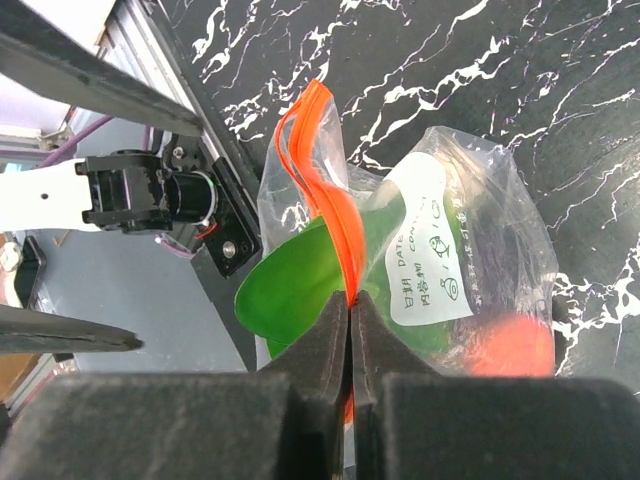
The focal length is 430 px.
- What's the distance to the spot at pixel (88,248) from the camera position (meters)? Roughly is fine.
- About 0.74 meters from the camera.
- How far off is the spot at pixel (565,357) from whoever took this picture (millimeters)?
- Somewhere near 327 millimeters.
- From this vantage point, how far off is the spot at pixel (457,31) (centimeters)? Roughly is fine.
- 36 centimeters from the camera.
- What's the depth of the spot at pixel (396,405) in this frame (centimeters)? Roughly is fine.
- Somewhere near 3 centimeters.
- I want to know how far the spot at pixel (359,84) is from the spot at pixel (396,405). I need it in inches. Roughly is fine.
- It comes to 17 inches.
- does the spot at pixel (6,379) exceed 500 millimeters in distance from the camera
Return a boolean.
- true
